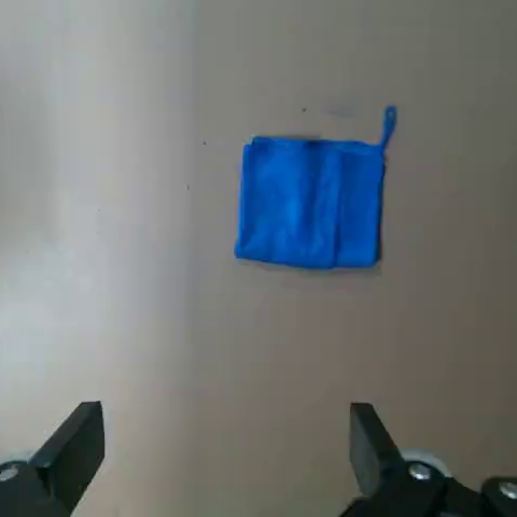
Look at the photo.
Q: Say whether I should move up or down, in my camera's view, to point at the blue dishcloth.
A: up
Q: What lateral offset do the fingertips have to make up to be aligned with the blue dishcloth (centimeters)? Roughly is fine. Digits only. Count right as positive.
A: 8
Q: What's the forward offset of the blue dishcloth from the fingertips along the tool axis (centimeters)? Roughly is fine. Digits only.
A: 35
